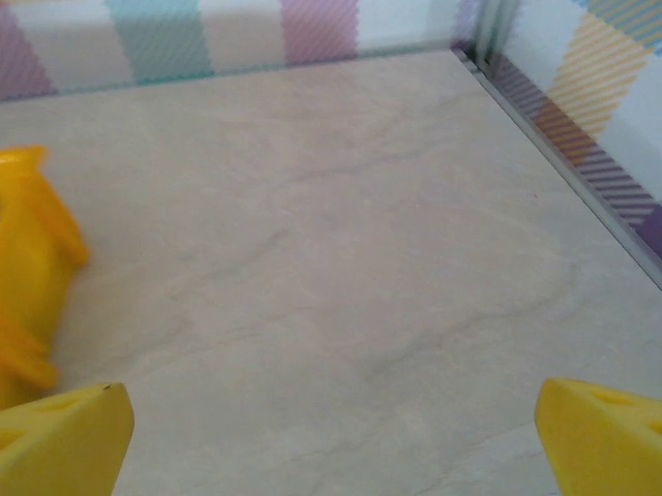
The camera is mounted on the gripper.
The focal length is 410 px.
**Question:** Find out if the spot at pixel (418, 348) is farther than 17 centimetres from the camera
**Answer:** yep

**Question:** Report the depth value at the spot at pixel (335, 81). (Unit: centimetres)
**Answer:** Approximately 44.4 centimetres.

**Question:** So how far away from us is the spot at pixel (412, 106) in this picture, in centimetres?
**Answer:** Looks like 41.2 centimetres.

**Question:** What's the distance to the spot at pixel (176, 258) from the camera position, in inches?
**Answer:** Maybe 11.4 inches.

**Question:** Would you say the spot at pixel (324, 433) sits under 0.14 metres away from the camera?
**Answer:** nope

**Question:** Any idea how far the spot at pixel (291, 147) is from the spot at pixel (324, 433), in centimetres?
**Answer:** I'd say 24.7 centimetres.

